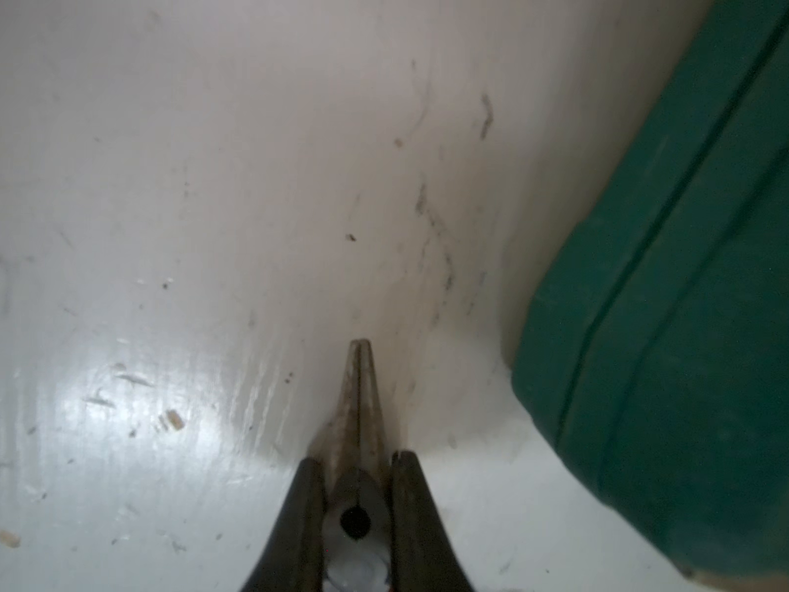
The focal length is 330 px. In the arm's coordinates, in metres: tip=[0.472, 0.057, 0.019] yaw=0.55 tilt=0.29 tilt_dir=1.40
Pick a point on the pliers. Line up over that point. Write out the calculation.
Pliers: pixel (376, 500)
Spot straight below the gripper: (347, 463)
Error right in the image ≈ 0.002 m
Error up in the image ≈ 0.011 m (measured in the arm's xy plane; from this camera angle, the point appears below the landing spot)
Image right, in the arm's axes = (cos(yaw), sin(yaw)) = (cos(0.55), sin(0.55)) = (0.853, 0.523)
Image up, in the arm's axes = (-sin(yaw), cos(yaw)) = (-0.523, 0.853)
Move = error right × image right + error up × image up = 0.002 × (0.853, 0.523) + 0.011 × (-0.523, 0.853) = (-0.004, 0.010) m
Goal = tip + move = (0.472, 0.057) + (-0.004, 0.010) = (0.468, 0.067) m
Length of the move = √((-0.004)² + 0.010²) = 0.011 m
Lined up already (within 0.02 m)? 0.011 < 0.02, so yes
